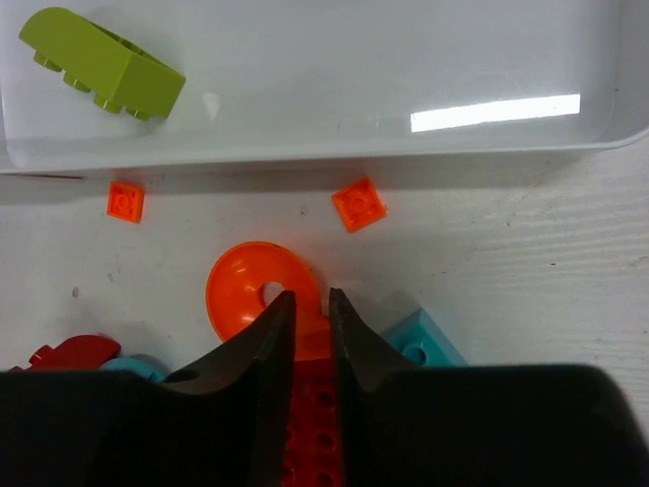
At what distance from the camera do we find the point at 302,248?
16.4 cm

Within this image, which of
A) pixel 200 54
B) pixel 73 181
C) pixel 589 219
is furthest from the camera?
pixel 73 181

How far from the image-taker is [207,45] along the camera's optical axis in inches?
6.39

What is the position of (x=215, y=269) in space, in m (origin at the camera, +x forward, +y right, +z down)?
(0.159, -0.044, 0.009)

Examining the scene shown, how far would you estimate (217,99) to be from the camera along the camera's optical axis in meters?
0.164

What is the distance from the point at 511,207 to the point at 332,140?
0.070 metres

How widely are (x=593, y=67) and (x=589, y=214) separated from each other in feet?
0.156

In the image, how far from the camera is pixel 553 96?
0.132 metres

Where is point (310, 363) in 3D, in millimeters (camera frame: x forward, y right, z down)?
(153, -6, 45)

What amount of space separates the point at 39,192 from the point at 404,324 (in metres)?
0.188

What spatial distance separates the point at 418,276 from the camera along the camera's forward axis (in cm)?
15.2

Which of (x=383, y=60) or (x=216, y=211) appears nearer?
(x=383, y=60)

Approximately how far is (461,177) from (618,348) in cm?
8.0

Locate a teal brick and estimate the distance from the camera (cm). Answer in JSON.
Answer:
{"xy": [421, 346], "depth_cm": 13.3}

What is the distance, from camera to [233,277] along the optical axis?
6.21 inches

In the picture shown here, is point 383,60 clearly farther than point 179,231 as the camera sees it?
No

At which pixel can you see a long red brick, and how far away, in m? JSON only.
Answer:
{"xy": [316, 416], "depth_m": 0.146}

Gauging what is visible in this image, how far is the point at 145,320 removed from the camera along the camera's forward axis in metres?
0.190

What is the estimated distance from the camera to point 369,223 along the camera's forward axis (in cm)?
15.3
